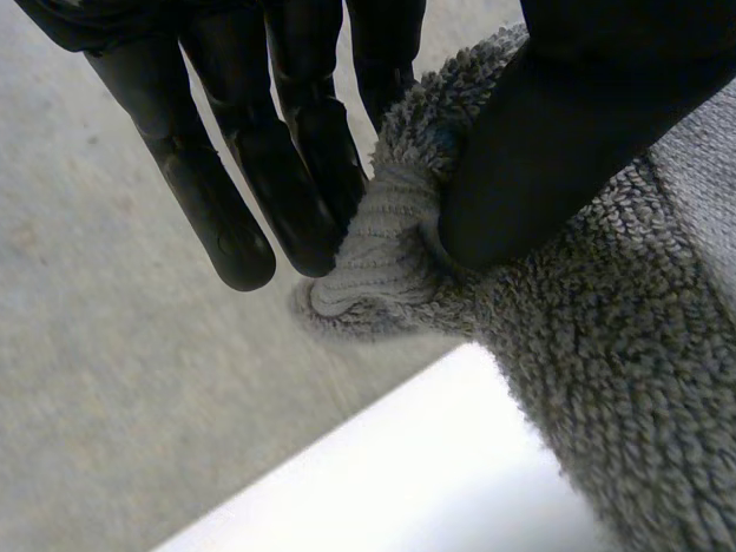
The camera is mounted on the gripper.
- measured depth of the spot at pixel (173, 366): 593 mm
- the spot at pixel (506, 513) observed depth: 359 mm
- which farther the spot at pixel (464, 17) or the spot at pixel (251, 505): the spot at pixel (464, 17)
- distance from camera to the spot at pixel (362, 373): 696 mm
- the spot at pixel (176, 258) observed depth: 600 mm
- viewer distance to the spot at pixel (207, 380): 608 mm
